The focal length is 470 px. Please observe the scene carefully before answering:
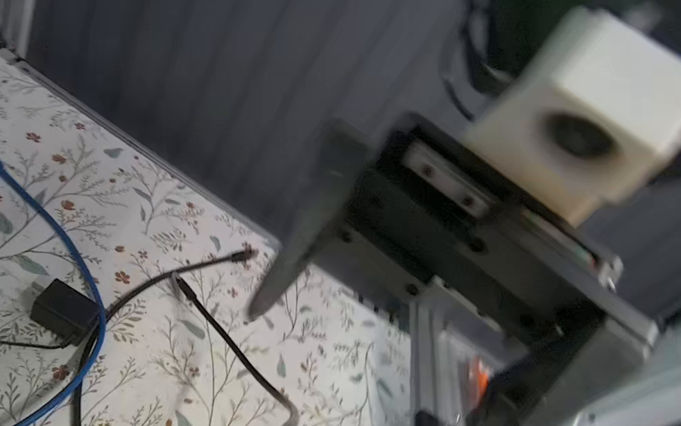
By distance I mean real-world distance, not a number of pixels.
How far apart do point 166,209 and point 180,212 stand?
1.9 centimetres

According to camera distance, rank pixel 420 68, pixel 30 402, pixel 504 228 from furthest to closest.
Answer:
pixel 420 68
pixel 30 402
pixel 504 228

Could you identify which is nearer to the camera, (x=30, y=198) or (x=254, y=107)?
(x=30, y=198)

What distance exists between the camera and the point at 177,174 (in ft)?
2.232

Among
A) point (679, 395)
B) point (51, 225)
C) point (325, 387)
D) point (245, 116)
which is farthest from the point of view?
point (245, 116)

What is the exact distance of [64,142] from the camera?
1.807ft

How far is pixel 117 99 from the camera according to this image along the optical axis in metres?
0.693

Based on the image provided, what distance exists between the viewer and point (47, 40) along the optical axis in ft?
2.190

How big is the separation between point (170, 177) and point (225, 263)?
0.149 metres

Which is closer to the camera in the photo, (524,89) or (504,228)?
(524,89)

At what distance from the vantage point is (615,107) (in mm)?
134

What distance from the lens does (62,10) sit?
0.648 meters

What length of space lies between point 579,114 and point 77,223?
0.483 metres

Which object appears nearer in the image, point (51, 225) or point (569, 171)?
point (569, 171)

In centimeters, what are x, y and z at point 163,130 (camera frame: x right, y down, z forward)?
(-27.5, -11.8, 70.4)

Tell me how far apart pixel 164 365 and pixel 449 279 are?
0.311 m

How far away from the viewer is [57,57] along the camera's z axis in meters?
0.677

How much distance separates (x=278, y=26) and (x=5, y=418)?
1.703 feet

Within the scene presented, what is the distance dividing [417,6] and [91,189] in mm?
432

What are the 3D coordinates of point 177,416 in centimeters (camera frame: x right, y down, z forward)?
(-14.9, 17.4, 38.8)

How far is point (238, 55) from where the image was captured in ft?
2.133

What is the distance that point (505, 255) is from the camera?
19.2 cm

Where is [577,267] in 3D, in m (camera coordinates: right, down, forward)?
(0.083, 0.020, 0.188)
